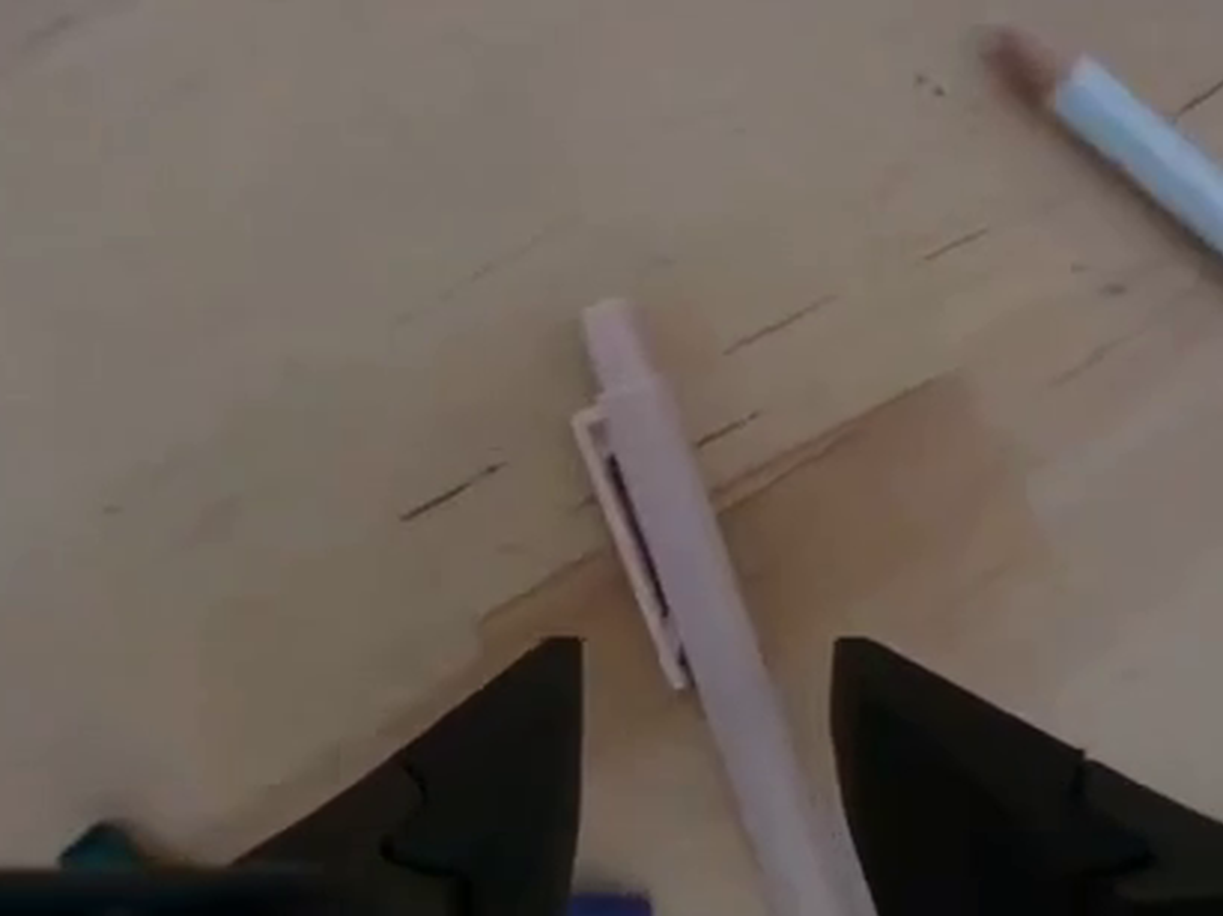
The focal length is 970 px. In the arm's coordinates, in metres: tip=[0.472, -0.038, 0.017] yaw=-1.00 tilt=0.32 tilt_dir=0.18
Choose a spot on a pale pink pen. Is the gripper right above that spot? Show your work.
Pale pink pen: pixel (717, 666)
Spot straight below the gripper: (688, 650)
Gap right in the picture: about 0.004 m
Gap up in the picture: about -0.003 m
Picture right, in the arm's axes = (cos(yaw), sin(yaw)) = (cos(-1.00), sin(-1.00)) = (0.540, -0.841)
Picture up, in the arm's axes = (-sin(yaw), cos(yaw)) = (0.841, 0.540)
Move = gap right * picture right + gap up * picture up = 0.004 * (0.540, -0.841) + (-0.003) * (0.841, 0.540) = (0.000, -0.005) m
Goal = tip + move = (0.472, -0.038) + (0.000, -0.005) = (0.472, -0.043) m
Distance to move = sqrt(0.000^2 + (-0.005)^2) = 0.005 m
Lined up (within 0.02 m)? 0.005 < 0.02, so yes
